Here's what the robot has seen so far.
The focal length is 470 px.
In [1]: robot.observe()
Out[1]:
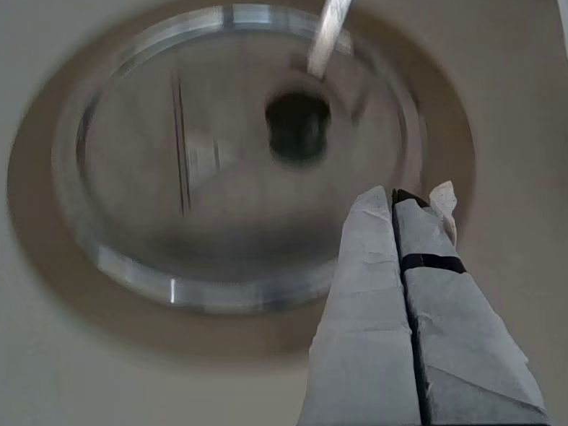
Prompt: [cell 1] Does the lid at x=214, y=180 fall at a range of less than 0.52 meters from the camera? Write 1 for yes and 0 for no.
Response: 1

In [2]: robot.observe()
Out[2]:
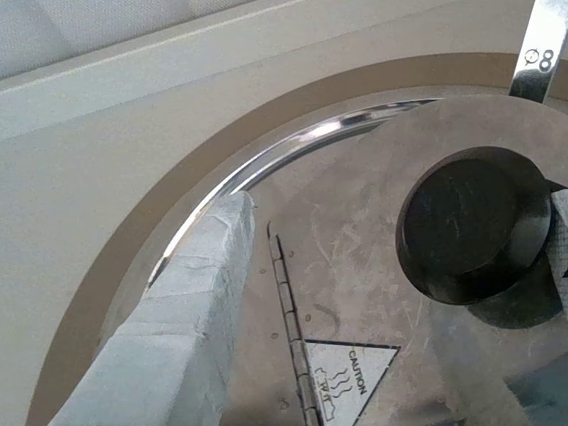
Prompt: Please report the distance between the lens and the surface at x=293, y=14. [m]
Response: 0.278

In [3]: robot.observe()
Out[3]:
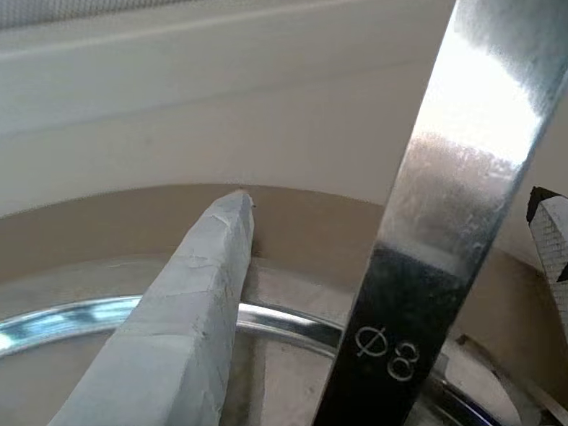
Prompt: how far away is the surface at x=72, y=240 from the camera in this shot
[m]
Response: 0.132

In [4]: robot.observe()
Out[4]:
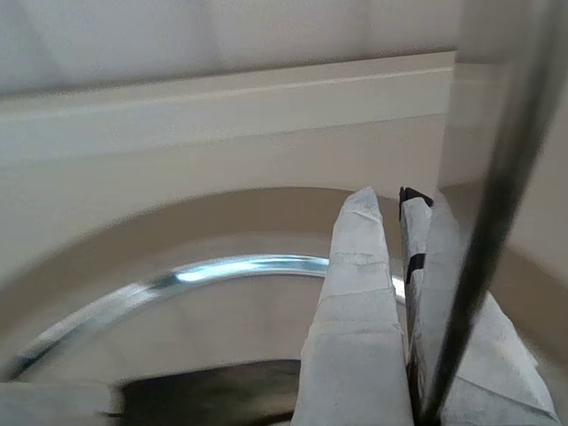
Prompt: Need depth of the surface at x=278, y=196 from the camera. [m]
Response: 0.221

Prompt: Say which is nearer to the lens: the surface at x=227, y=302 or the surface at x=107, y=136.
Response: surface at x=227, y=302

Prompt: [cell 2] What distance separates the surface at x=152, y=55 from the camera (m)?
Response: 0.293

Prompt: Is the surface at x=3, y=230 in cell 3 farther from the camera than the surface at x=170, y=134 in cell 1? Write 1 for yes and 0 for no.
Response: 0

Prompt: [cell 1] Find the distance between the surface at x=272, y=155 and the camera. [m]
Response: 0.323

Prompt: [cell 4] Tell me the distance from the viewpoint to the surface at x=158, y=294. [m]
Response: 0.195

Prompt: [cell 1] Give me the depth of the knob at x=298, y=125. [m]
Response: 0.302

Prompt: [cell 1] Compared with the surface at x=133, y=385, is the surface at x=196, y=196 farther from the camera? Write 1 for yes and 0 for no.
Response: 1

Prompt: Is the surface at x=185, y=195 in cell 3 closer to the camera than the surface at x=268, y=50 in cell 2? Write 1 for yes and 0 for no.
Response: 1

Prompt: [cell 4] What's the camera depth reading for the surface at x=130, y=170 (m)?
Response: 0.248

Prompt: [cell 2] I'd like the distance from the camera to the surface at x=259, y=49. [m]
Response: 0.291

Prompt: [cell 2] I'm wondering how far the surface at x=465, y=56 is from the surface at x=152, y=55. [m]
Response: 0.182

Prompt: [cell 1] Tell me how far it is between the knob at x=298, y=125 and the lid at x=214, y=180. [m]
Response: 0.066

